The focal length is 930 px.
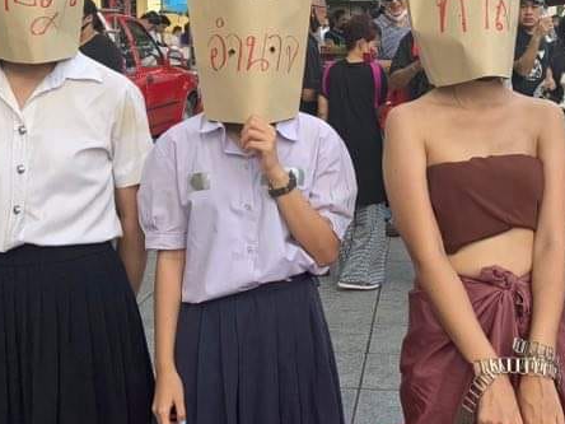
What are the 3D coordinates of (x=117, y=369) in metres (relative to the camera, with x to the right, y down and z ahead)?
(-0.42, 0.40, 2.49)

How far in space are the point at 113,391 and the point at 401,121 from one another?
107cm

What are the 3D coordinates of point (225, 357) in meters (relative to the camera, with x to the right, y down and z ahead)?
(-0.13, 0.33, 2.20)

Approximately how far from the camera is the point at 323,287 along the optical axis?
6002 mm

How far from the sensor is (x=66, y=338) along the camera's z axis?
2.45m

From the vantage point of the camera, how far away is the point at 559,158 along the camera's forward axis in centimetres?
195

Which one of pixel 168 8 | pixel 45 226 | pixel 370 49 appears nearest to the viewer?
pixel 45 226

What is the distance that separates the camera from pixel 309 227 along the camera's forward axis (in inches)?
82.8

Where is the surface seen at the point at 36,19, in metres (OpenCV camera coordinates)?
(-0.58, -0.46, 2.27)

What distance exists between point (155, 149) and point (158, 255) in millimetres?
244

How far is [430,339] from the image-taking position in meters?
2.00

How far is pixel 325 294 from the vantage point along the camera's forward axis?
228 inches

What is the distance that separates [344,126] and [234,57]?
3.90 meters

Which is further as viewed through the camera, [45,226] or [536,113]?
[45,226]

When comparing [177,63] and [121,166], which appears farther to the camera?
[177,63]

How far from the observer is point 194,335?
224 centimetres

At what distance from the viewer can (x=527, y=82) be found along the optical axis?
19.7 feet

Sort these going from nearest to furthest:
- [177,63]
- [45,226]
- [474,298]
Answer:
[474,298]
[45,226]
[177,63]

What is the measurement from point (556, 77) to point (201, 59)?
4797 mm

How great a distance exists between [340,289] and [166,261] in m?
3.72

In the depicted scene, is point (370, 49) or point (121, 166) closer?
point (121, 166)

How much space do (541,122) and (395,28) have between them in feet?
20.2

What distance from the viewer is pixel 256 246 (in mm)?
2149
